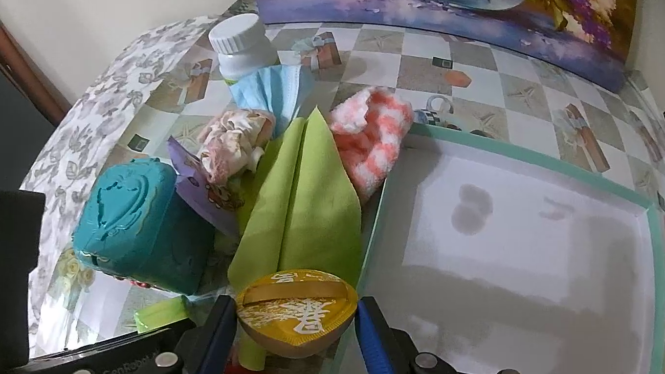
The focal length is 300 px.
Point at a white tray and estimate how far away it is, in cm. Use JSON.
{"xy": [508, 257], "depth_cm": 18.1}
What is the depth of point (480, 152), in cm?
21.0
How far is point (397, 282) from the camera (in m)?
0.20
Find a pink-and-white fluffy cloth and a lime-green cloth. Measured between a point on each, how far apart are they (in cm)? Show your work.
Pink-and-white fluffy cloth: pixel (369, 124), depth ≈ 20.1 cm
Lime-green cloth: pixel (299, 219), depth ≈ 18.4 cm
Gap in the image plane ≈ 8.5 cm
Depth gap = 20.1 − 18.4 = 1.7 cm
Straight-line distance = √(gap in the image plane² + depth gap²) = √(8.5² + 1.7²) = 8.7 cm
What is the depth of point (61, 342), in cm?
23.3
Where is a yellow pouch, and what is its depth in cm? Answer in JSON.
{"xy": [293, 312], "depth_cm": 11.7}
